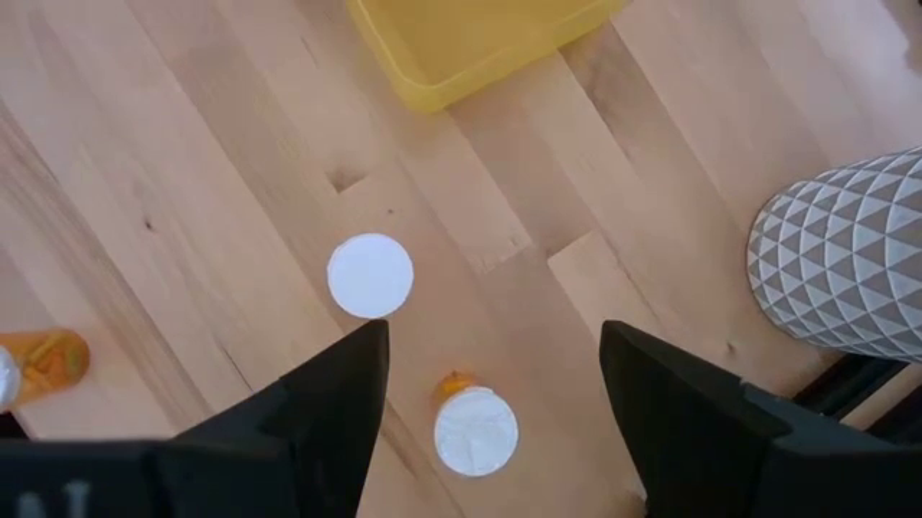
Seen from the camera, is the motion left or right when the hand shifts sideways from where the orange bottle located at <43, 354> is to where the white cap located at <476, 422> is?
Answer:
Right
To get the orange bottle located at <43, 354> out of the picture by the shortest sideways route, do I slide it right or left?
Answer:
Left
